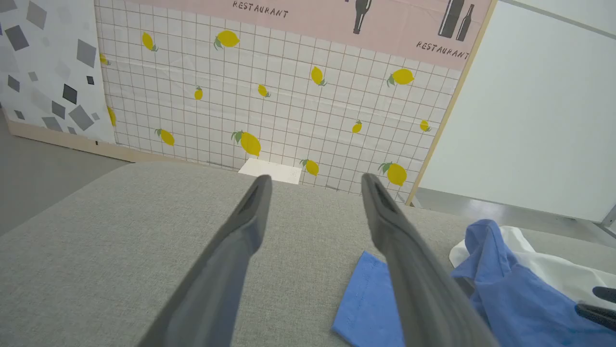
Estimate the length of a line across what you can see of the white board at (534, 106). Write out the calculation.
Actual size ≈ 84.4 cm
Endpoints: (515, 205), (553, 18)
Size in the image = √((553 − 515)² + (205 − 18)²) = 191 px
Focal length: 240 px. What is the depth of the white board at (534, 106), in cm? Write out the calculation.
Depth = focal length × actual size / size in the image = 240 × 84.4 / 191 = 106.1 cm
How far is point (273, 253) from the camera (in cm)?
27.5
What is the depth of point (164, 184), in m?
0.368
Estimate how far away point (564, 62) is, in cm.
88.1
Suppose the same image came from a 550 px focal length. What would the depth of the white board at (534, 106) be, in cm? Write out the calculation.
Depth = focal length × actual size / size in the image = 550 × 84.4 / 191 = 243.0 cm
